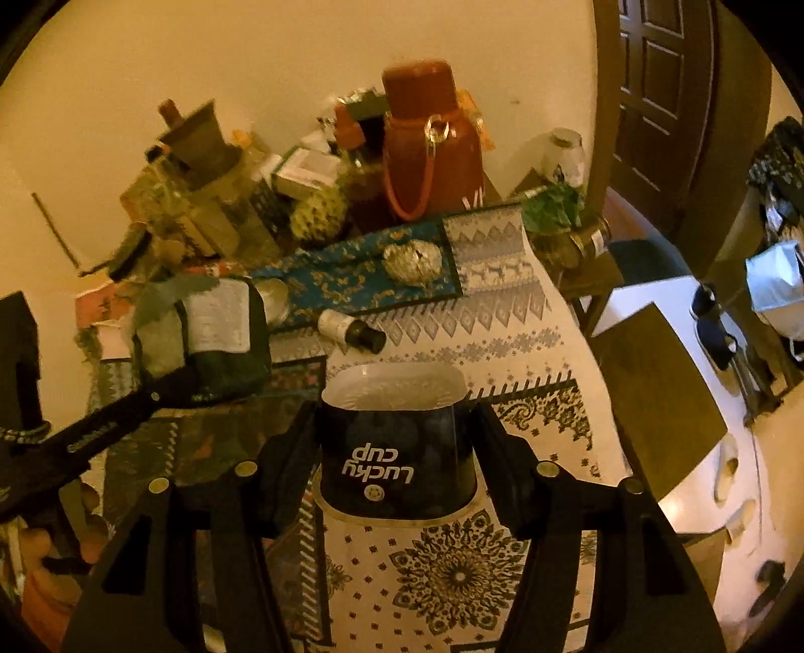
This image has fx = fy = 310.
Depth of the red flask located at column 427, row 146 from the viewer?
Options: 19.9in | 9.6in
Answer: 9.6in
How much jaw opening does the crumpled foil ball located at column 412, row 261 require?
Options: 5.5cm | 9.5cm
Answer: 5.5cm
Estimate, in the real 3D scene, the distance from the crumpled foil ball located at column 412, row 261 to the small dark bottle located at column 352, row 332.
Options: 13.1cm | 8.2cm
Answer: 8.2cm
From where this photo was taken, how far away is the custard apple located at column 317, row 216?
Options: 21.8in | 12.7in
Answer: 12.7in
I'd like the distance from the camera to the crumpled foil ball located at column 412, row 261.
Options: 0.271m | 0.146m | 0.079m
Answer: 0.271m
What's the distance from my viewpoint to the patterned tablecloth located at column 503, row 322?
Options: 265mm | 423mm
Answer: 265mm
